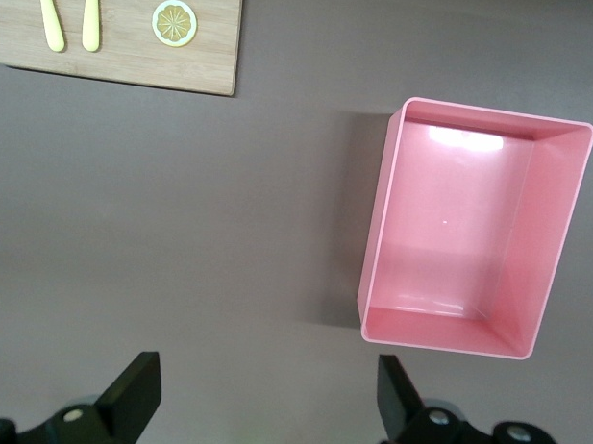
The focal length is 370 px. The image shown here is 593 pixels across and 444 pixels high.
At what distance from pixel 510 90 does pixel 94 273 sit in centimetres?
69.1

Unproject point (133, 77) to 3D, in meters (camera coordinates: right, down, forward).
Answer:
(-0.231, -0.204, 0.524)

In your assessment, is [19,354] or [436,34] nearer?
[436,34]

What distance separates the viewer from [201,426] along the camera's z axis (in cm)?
63.5

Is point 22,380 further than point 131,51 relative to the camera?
Yes

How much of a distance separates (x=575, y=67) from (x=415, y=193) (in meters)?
0.29

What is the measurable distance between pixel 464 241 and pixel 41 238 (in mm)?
660

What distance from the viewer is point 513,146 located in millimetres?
553

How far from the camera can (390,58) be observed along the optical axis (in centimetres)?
53.1

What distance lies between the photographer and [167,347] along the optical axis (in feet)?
2.00

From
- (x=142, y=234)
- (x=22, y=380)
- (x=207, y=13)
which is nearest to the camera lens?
(x=207, y=13)

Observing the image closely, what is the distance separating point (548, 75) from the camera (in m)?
0.54

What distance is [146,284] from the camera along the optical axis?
1.934 ft

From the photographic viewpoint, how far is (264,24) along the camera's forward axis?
0.52m

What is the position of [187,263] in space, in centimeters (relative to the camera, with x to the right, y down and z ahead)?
(-17.1, 6.6, 58.4)

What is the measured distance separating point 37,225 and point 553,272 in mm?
749

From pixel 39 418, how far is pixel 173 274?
0.36m

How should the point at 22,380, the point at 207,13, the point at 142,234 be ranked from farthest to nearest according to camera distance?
the point at 22,380 → the point at 142,234 → the point at 207,13

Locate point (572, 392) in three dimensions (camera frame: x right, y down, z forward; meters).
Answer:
(0.471, 0.292, 0.625)

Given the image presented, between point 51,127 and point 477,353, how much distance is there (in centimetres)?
69.0

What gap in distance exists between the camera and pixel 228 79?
0.52 m

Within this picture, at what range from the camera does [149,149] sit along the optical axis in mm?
552

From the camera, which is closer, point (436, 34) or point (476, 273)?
point (436, 34)
